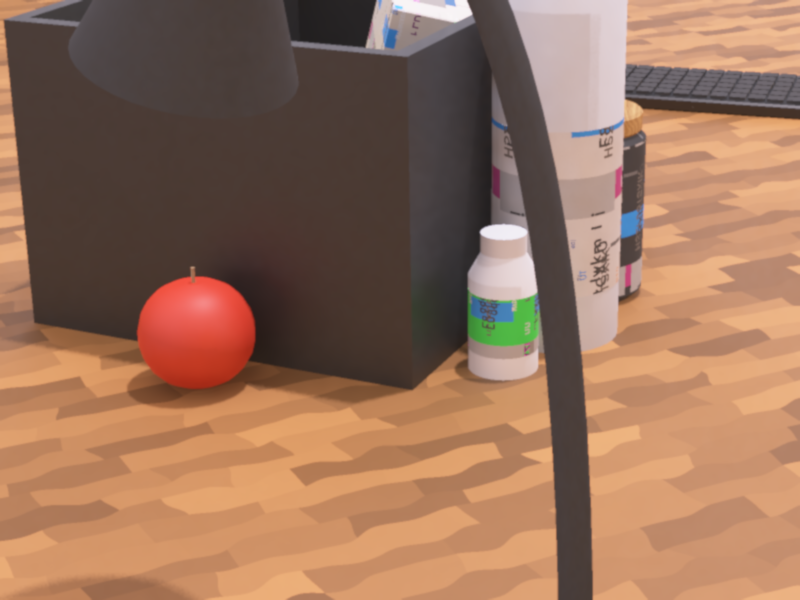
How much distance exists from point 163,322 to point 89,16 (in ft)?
1.12

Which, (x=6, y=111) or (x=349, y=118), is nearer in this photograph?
(x=349, y=118)

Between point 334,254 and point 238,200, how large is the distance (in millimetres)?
75

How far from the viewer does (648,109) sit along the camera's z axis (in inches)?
69.01

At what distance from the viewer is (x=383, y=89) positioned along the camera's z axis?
1.05 metres

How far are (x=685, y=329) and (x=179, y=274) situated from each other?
353mm

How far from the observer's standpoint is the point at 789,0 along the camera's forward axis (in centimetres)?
225.2

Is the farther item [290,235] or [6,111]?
[6,111]

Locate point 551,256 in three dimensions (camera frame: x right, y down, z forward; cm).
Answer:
(6.1, -1.7, 68.7)

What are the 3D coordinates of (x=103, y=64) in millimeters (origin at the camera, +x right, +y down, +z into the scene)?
(-131, -104, 758)

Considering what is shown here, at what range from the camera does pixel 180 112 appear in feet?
2.47

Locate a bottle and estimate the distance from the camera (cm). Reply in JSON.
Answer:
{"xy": [503, 307], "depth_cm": 110.6}

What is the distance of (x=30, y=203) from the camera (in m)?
1.20

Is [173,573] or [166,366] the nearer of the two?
[173,573]

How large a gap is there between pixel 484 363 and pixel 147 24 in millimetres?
443

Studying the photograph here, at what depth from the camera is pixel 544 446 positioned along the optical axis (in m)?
1.03

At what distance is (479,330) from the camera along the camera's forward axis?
1.12 metres

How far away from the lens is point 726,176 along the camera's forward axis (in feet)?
5.03
